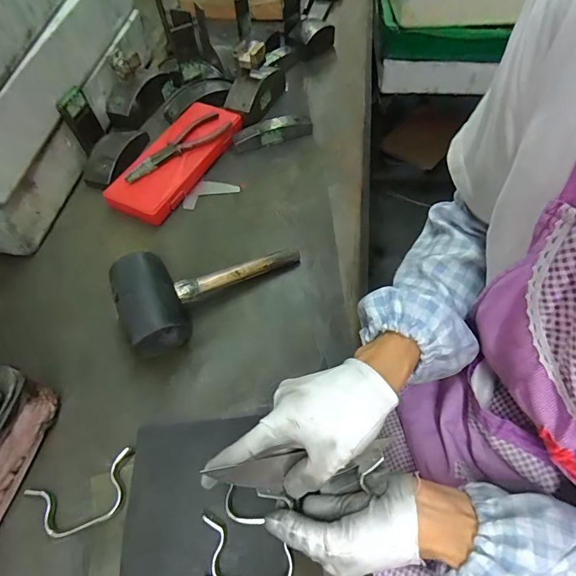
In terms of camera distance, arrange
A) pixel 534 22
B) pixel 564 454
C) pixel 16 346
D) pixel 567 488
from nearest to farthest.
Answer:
pixel 534 22 < pixel 564 454 < pixel 567 488 < pixel 16 346

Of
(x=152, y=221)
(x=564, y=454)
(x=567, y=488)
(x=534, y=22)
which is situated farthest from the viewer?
(x=152, y=221)

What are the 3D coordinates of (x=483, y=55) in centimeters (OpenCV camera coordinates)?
(55.4, -65.9, 107.2)

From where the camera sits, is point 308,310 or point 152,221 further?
point 152,221

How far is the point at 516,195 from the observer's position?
245 millimetres

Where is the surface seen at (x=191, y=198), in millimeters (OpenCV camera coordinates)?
(-152, -141, 593)

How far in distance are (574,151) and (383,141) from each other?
4.778 feet

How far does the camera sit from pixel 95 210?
1.967ft

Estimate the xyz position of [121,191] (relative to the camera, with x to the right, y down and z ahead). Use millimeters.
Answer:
(-247, -143, 561)

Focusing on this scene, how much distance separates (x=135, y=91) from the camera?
0.674m

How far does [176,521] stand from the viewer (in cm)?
35.3

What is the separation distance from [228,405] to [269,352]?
2.99 inches

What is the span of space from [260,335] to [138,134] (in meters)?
0.425

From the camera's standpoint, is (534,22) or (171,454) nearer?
(534,22)

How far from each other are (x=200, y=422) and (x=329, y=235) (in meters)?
0.307

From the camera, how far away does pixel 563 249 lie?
0.711ft

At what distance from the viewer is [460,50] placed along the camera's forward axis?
106.8 centimetres

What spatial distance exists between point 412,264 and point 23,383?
388 millimetres

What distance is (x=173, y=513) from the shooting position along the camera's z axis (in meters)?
0.357

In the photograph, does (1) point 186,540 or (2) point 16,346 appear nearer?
(1) point 186,540

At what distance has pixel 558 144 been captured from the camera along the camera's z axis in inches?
8.22

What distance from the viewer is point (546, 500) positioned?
273mm
